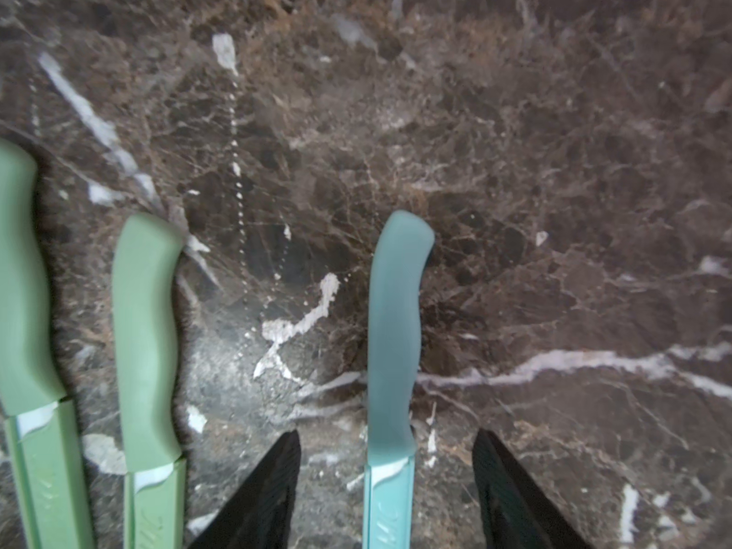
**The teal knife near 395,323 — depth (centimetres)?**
10.7 centimetres

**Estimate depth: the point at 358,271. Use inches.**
4.5 inches

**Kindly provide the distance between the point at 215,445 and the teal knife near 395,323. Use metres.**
0.086 metres

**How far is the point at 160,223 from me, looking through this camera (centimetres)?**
10.6 centimetres

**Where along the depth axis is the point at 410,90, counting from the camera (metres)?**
0.104 metres

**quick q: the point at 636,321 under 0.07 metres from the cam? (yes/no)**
No

